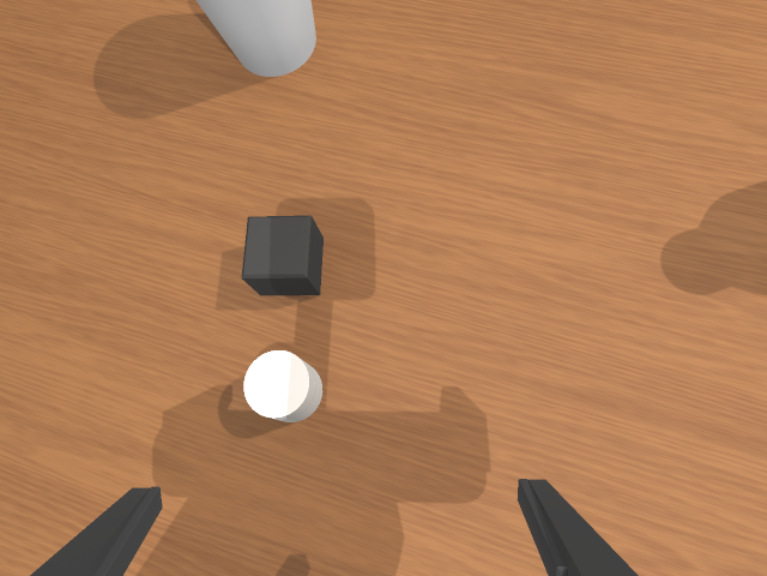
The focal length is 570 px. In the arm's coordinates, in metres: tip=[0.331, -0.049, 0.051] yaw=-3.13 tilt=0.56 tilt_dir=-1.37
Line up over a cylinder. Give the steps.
Cylinder: at (283, 387)
Going straight down, the gripper lands at: (387, 480)
Offset right in the picture ≈ -0.044 m
Offset up in the picture ≈ 0.042 m
Picture right, in the arm's axes = (cos(yaw), sin(yaw)) = (cos(-3.13), sin(-3.13)) = (-1.000, -0.012)
Picture up, in the arm's axes = (-sin(yaw), cos(yaw)) = (0.012, -1.000)
Move = offset right × picture right + offset up × picture up = -0.044 × (-1.000, -0.012) + 0.042 × (0.012, -1.000) = (0.045, -0.041) m
Target = tip + move = (0.331, -0.049) + (0.045, -0.041) = (0.376, -0.090) m
Length of the move = √(0.045² + (-0.041)²) = 0.061 m
Lined up before moving (within 0.02 m)? 0.061 ≥ 0.02, so no
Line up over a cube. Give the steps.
Cube: at (283, 256)
Going straight down, the gripper lands at: (387, 480)
Offset right in the picture ≈ -0.044 m
Offset up in the picture ≈ 0.104 m
Picture right, in the arm's axes = (cos(yaw), sin(yaw)) = (cos(-3.13), sin(-3.13)) = (-1.000, -0.012)
Picture up, in the arm's axes = (-sin(yaw), cos(yaw)) = (0.012, -1.000)
Move = offset right × picture right + offset up × picture up = -0.044 × (-1.000, -0.012) + 0.104 × (0.012, -1.000) = (0.045, -0.103) m
Target = tip + move = (0.331, -0.049) + (0.045, -0.103) = (0.376, -0.152) m
Length of the move = √(0.045² + (-0.103)²) = 0.112 m
Lined up before moving (within 0.02 m)? 0.112 ≥ 0.02, so no
